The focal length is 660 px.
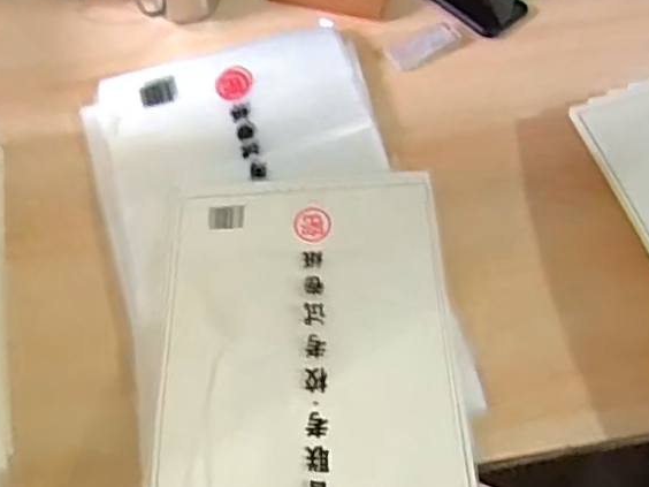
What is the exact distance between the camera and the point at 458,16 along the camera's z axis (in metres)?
0.826

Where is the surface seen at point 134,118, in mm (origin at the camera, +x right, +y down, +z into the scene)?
(-215, -141, 748)

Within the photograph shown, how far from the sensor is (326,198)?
67.9cm

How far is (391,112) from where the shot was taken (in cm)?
76.5

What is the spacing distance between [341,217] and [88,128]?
1.034ft

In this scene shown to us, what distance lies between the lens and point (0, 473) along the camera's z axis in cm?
52.8

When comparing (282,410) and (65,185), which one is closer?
(282,410)

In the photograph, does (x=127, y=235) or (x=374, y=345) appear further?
(x=127, y=235)

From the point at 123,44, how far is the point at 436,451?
0.605 meters

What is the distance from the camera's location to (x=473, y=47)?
2.614ft

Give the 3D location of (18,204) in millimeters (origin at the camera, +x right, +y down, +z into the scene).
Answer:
(-327, -42, 708)

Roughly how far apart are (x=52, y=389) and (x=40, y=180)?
24.2cm

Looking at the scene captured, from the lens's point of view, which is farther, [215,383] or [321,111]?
[321,111]

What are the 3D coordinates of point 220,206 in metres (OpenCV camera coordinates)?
(-0.106, -0.037, 0.677)

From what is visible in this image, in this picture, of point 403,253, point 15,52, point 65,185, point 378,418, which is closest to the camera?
point 378,418

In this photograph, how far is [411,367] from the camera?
0.580m

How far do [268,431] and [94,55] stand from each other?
0.517 meters

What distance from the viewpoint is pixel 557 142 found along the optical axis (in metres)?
0.707

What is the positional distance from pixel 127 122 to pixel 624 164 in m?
0.532

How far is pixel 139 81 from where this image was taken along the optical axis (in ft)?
2.561

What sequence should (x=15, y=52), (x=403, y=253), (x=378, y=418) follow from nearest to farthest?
(x=378, y=418) → (x=403, y=253) → (x=15, y=52)

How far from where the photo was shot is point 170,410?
550 millimetres

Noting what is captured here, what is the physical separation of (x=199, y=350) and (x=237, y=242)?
0.389ft
